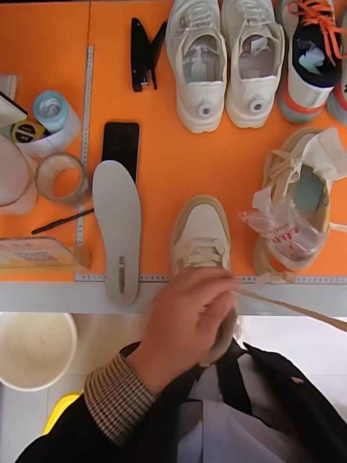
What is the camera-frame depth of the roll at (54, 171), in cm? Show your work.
Opposite edges: (34, 179), (90, 179)
Actual span across the line of sight: about 10.3 cm
Span in the image = 90 - 34 = 56 px
Focal length: about 300 px
Depth = focal length * actual span / span in the image = 300 * 10.3 / 56 = 55.2 cm
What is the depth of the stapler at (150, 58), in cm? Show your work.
Opposite edges: (142, 24), (135, 92)
Actual span across the line of sight: about 13.7 cm
Span in the image = sqrt((142 - 135)^2 + (92 - 24)^2) = 68 px
Depth = focal length * actual span / span in the image = 300 * 13.7 / 68 = 60.4 cm
